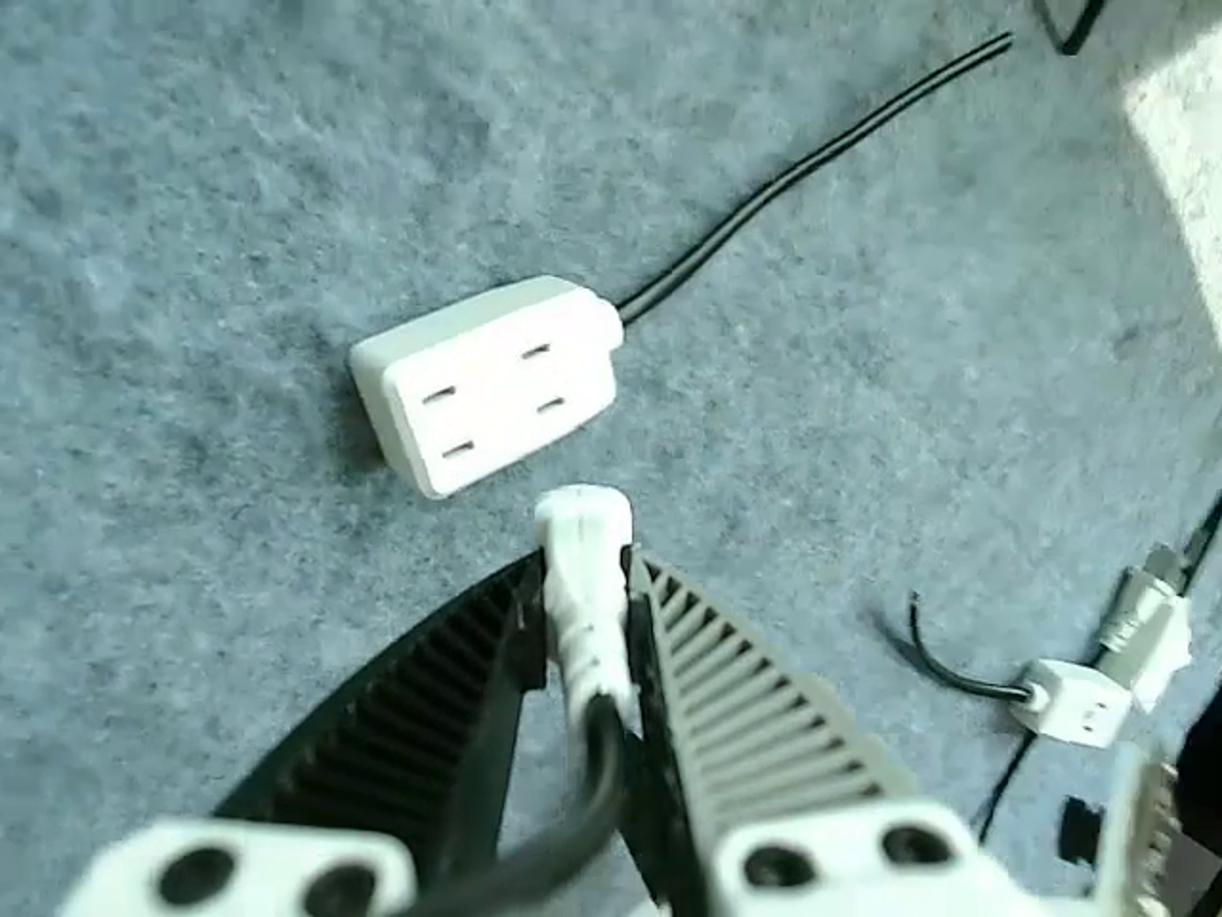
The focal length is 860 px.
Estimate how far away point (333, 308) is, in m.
0.181
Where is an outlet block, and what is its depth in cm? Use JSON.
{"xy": [487, 383], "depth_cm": 17.6}
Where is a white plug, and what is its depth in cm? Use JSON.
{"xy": [577, 532], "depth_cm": 13.4}
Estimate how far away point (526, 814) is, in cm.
25.5
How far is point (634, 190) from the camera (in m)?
0.217
